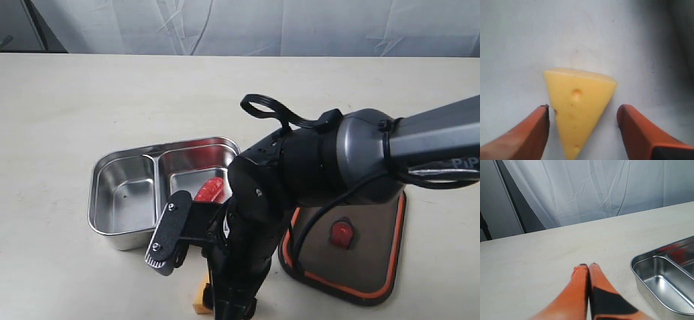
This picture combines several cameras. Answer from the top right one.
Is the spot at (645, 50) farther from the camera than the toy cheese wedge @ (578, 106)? Yes
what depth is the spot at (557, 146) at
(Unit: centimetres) 15.3
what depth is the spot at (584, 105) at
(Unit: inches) 4.4
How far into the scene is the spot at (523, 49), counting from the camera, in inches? 5.5
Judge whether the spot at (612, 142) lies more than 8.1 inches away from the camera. No
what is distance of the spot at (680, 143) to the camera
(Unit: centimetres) 7.3
